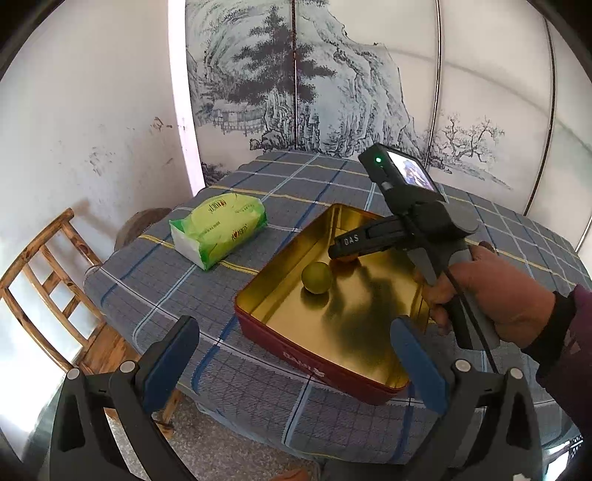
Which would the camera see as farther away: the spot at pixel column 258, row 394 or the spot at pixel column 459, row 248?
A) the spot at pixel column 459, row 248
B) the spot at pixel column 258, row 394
B
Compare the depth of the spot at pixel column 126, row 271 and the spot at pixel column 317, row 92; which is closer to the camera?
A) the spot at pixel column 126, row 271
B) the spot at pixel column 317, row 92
A
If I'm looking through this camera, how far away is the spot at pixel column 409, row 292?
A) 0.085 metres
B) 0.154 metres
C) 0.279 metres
C
